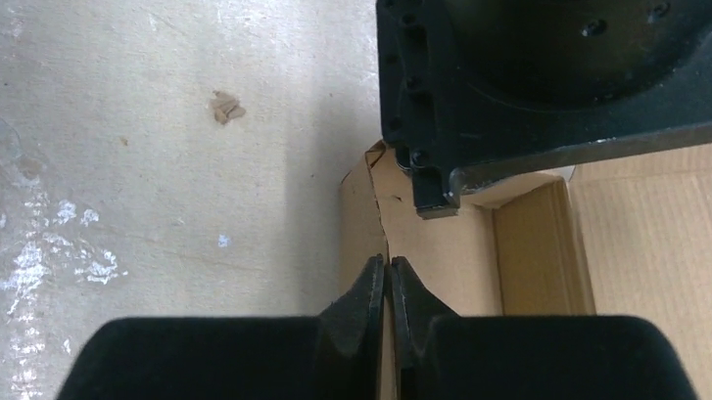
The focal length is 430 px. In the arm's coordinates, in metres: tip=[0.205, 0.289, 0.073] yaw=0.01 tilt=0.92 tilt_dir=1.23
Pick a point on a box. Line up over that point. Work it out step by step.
Box: at (658, 241)
Where the gripper would land: (349, 238)
Offset right in the image ≈ 0.131 m
Offset up in the image ≈ -0.002 m
Image right, in the arm's axes = (cos(yaw), sin(yaw)) = (cos(0.01), sin(0.01)) = (1.000, 0.010)
Image up, in the arm's axes = (-sin(yaw), cos(yaw)) = (-0.010, 1.000)
Move = offset right * image right + offset up * image up = 0.131 * (1.000, 0.010) + (-0.002) * (-0.010, 1.000) = (0.131, -0.001) m
Goal = tip + move = (0.205, 0.289) + (0.131, -0.001) = (0.336, 0.288) m
Length of the move = sqrt(0.131^2 + (-0.001)^2) = 0.131 m
Lined up already (within 0.02 m)? 0.131 >= 0.02, so no
